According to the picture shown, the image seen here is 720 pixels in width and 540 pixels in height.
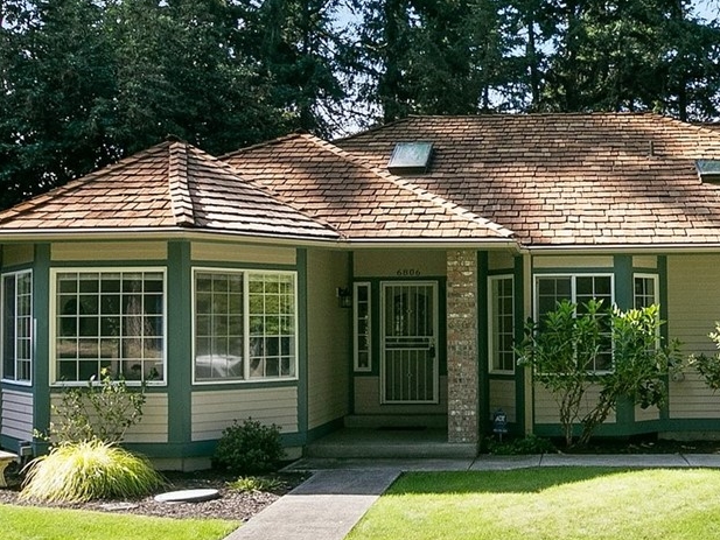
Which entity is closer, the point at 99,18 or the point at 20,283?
the point at 20,283

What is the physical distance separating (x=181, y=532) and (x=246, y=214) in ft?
15.7

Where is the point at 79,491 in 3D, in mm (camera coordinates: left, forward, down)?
(2830, 9532, 2394)

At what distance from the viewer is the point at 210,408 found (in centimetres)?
1098

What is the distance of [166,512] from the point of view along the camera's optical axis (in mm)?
8730

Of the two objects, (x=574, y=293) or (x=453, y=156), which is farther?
(x=453, y=156)

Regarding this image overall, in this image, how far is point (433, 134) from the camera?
627 inches

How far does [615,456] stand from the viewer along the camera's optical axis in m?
10.6

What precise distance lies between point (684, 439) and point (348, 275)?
592 cm

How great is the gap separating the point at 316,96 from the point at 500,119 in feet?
29.7

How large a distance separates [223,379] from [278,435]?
99cm

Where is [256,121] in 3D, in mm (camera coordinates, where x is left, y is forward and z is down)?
(2144, 20697, -3353)

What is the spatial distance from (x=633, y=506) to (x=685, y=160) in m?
8.17

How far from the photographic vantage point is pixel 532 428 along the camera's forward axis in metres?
11.8

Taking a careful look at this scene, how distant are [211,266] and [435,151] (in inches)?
225

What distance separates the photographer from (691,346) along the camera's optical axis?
11.8m

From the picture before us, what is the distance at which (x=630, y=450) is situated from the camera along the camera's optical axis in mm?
11081

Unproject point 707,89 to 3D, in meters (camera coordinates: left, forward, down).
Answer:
(-10.26, 23.36, -5.32)

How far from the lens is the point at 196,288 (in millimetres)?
11009

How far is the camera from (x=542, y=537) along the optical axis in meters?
6.84

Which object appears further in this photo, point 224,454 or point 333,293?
point 333,293

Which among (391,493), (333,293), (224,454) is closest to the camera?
(391,493)

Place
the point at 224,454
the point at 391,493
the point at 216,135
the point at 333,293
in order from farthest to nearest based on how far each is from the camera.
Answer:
the point at 216,135, the point at 333,293, the point at 224,454, the point at 391,493
